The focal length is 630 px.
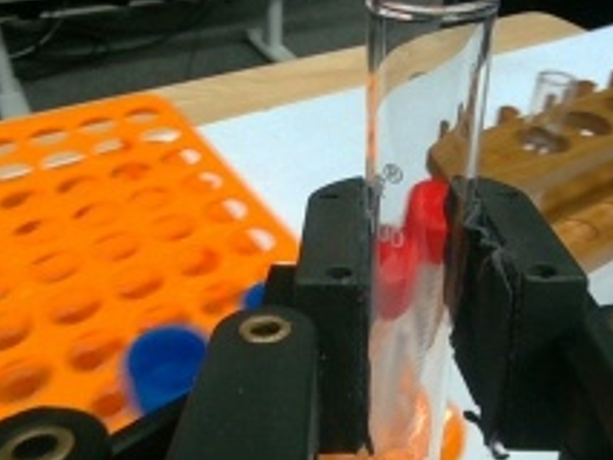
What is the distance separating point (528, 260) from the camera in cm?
6.9

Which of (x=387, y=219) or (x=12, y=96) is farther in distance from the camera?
(x=12, y=96)

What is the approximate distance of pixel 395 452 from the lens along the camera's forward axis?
101 millimetres

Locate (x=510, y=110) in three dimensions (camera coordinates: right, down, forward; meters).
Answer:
(0.097, -0.057, 0.288)

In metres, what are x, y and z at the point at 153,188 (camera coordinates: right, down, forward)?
(-0.064, -0.018, 0.272)

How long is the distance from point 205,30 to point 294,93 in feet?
5.504

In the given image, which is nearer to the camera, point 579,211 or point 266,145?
point 579,211

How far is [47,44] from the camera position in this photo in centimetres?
189.3

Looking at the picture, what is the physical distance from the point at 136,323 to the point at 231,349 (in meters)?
0.155

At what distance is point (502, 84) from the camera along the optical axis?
1.551 ft

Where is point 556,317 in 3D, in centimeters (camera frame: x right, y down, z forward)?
(2.8, 1.0, 6.8)

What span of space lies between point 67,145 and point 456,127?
0.848 ft

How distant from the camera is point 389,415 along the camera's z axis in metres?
0.097

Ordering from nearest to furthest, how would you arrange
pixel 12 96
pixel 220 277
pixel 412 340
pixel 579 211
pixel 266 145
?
pixel 412 340 < pixel 220 277 < pixel 579 211 < pixel 266 145 < pixel 12 96

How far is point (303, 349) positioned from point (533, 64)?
0.505 meters

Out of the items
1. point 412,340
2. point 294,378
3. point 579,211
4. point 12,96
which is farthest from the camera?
point 12,96

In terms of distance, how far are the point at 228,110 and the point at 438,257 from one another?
0.399 meters

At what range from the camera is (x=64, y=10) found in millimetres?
2014

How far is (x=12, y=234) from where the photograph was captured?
0.804 ft

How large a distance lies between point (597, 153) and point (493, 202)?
0.187 m

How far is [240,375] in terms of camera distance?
2.49 inches

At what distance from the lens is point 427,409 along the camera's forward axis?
9.6 cm
